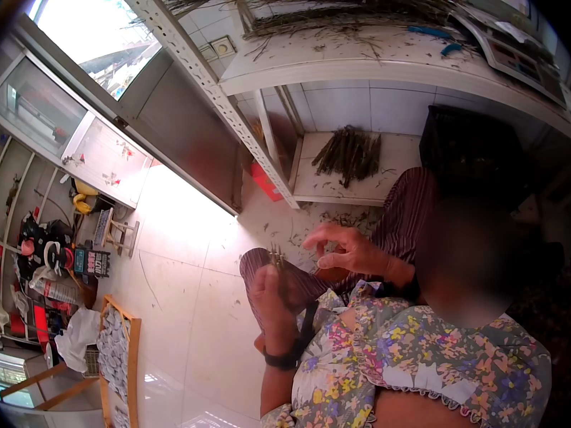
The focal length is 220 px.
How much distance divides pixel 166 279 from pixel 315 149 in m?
1.308

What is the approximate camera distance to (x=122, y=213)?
6.092 ft

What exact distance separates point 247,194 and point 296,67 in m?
1.039

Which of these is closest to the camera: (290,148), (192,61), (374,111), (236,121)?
(192,61)

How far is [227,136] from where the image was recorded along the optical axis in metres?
1.335

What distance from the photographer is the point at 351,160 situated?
0.985 m

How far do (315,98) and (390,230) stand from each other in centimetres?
74.8

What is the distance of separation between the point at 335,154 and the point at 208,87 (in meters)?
0.730

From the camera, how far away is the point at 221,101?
52.8 centimetres

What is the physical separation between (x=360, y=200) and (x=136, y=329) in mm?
1785

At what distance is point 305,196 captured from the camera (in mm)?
1055

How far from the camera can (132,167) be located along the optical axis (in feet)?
5.867

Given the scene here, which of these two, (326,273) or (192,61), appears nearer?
(192,61)

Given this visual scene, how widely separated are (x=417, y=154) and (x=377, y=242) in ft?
2.332

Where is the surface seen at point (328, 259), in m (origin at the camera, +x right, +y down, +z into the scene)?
(0.067, 0.071, 0.336)

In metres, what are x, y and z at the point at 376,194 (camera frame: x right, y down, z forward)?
(0.422, -0.094, 0.955)

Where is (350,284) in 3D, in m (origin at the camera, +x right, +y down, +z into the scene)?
(0.153, 0.165, 0.482)

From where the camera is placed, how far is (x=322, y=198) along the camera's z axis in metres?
1.029

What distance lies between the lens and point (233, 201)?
4.179ft

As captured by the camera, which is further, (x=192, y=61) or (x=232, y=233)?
(x=232, y=233)

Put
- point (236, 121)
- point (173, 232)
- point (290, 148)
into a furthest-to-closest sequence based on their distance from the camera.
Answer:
point (173, 232), point (290, 148), point (236, 121)

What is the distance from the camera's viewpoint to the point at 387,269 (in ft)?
1.033

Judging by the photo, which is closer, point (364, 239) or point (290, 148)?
point (364, 239)
